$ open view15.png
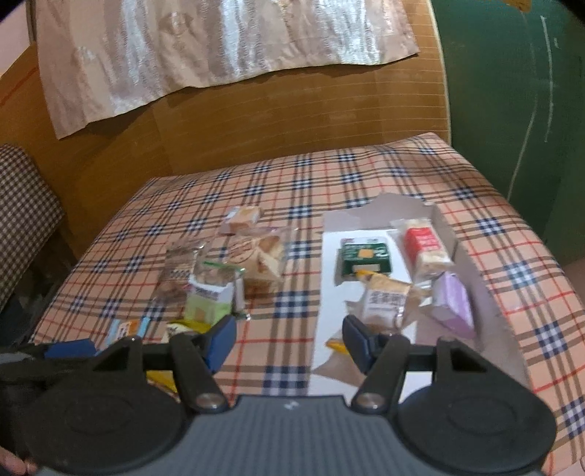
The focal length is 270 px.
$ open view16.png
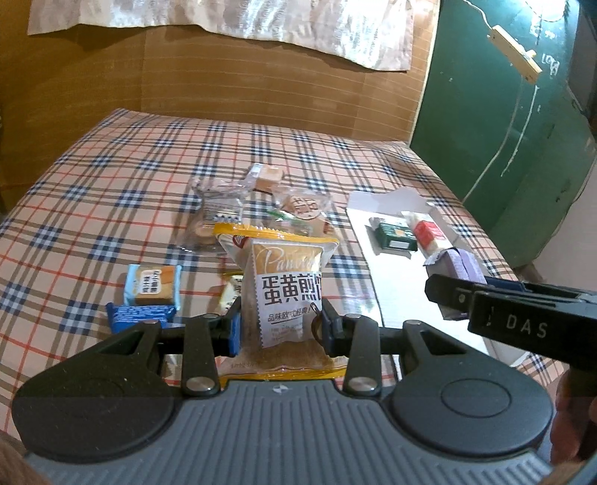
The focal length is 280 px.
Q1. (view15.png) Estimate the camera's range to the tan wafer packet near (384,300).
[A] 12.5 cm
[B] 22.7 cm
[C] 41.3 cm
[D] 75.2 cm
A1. [B]

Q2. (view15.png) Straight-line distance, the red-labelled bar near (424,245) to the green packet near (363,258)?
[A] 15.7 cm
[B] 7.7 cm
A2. [B]

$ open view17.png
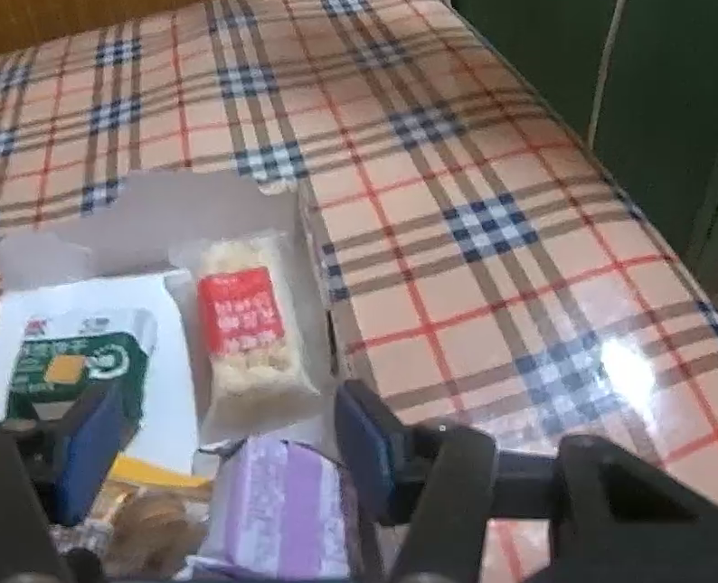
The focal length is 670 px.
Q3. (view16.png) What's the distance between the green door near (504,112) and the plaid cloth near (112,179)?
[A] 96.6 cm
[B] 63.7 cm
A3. [A]

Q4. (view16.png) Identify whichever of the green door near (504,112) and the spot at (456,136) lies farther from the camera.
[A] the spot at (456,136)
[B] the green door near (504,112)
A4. [A]

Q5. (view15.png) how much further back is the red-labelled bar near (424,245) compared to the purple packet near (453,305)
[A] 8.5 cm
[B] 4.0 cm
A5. [A]

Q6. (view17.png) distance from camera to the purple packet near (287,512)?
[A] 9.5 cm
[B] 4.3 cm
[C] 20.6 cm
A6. [C]

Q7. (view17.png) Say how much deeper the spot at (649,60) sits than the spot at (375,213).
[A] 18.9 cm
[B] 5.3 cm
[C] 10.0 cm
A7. [A]

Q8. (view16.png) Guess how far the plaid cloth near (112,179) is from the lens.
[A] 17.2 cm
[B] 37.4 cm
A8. [B]

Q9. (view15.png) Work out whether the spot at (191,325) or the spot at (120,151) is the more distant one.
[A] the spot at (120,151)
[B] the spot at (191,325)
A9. [A]

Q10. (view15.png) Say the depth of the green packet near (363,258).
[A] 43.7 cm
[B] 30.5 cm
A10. [B]

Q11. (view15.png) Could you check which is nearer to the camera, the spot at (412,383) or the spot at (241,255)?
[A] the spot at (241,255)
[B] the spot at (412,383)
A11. [B]

